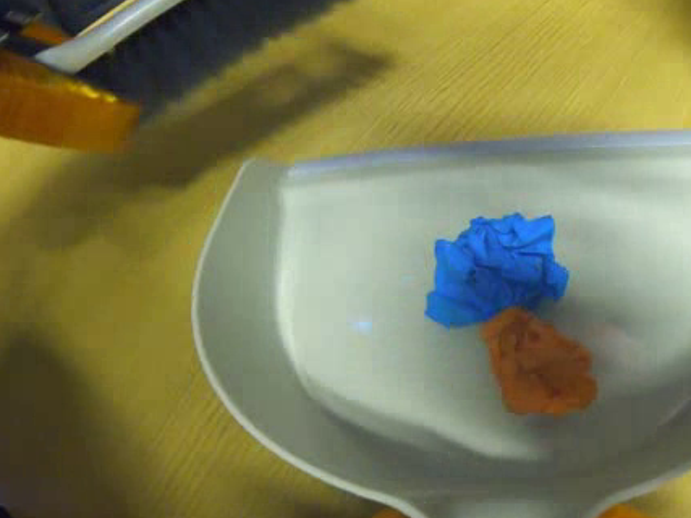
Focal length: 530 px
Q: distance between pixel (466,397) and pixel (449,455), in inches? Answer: 0.9 in
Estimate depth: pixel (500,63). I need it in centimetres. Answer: 25.1 cm
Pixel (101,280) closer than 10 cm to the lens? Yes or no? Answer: no
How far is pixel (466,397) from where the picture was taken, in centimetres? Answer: 16.0 cm
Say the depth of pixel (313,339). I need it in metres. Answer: 0.189 m
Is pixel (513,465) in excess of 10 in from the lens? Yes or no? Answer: no
